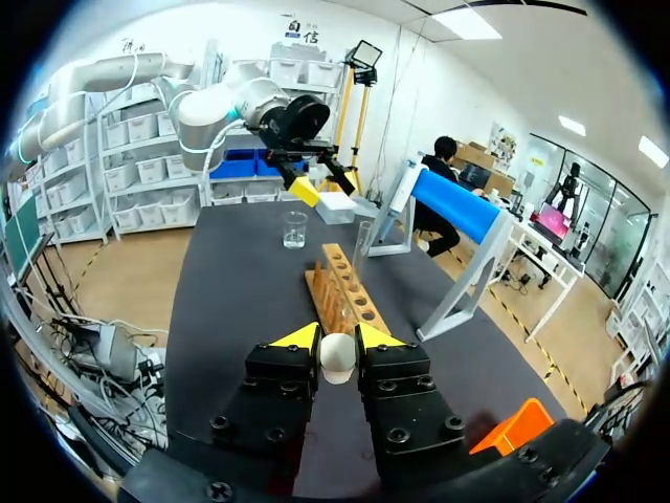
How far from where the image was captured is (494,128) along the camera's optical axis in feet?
9.873

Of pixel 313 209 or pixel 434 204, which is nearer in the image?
pixel 434 204

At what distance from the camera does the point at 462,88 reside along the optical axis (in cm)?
240.9

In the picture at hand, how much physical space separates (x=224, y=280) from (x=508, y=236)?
0.568 m

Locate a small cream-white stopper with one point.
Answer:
[337, 356]

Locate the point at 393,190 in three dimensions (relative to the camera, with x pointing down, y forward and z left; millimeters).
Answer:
(-134, 513, -129)

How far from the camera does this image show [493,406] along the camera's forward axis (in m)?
0.247

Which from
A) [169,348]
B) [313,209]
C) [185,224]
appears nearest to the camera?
[169,348]

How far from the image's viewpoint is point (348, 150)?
2.465 meters

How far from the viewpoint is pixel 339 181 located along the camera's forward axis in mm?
356

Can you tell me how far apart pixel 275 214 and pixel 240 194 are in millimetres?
1611

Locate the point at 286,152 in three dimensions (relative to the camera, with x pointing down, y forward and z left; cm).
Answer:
(-13.0, 28.2, 7.4)

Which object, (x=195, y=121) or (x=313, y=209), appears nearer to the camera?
(x=195, y=121)

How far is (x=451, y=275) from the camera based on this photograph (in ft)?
6.267

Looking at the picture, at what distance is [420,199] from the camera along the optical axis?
44.5 centimetres

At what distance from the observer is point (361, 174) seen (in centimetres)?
272.3

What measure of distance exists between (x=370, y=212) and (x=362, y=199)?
0.102 meters

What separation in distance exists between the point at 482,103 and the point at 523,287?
3.090 m

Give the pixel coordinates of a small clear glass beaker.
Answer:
(295, 228)
